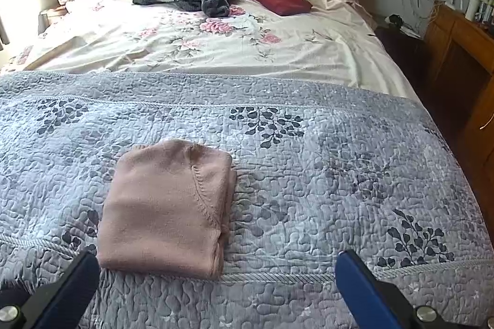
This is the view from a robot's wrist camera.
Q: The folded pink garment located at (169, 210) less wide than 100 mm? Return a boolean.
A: False
